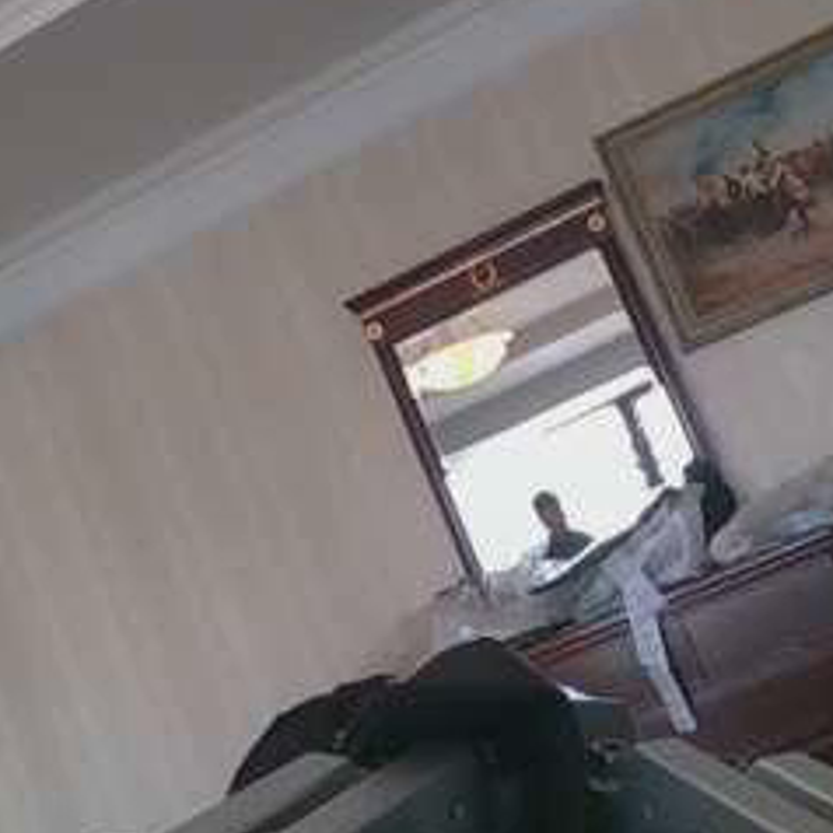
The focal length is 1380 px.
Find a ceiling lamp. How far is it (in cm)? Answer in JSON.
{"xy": [467, 362], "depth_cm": 359.2}
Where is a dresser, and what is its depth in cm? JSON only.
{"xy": [789, 659], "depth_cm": 291.5}
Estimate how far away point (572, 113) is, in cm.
357.5
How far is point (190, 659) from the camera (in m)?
3.834
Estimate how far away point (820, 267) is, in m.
3.379
